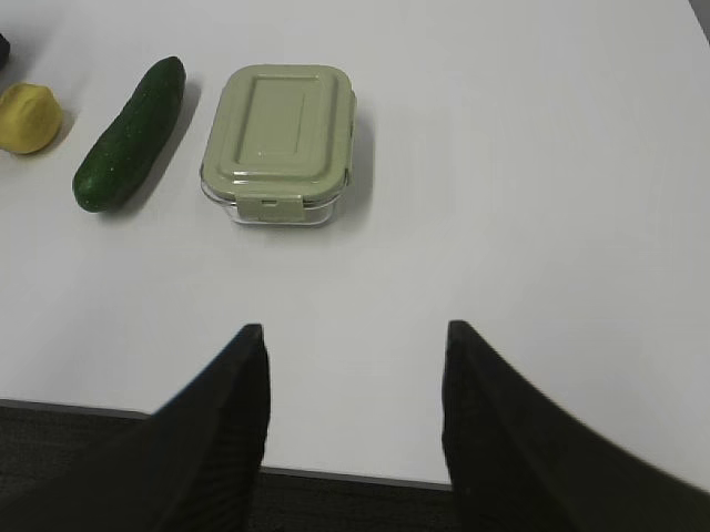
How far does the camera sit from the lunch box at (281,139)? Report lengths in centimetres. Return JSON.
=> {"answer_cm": 39.1}
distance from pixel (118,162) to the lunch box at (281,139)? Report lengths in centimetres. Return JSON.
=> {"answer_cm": 12.6}
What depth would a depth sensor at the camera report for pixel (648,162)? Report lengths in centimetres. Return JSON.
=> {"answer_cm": 44.8}
